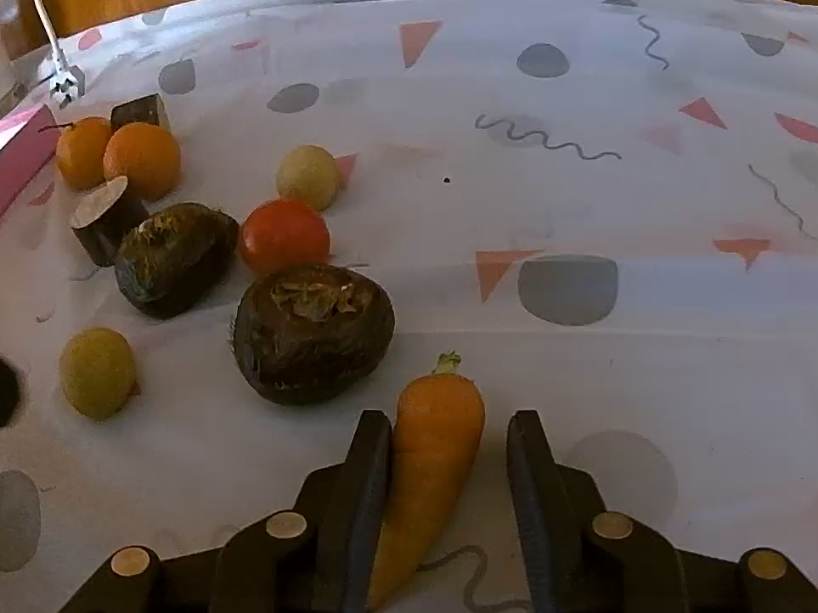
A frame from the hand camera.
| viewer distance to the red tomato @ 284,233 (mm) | 163 |
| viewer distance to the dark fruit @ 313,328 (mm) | 129 |
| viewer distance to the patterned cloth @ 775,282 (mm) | 150 |
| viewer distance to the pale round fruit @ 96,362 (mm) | 128 |
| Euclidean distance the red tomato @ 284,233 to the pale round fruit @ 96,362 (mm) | 74 |
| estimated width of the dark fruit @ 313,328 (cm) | 4.5 |
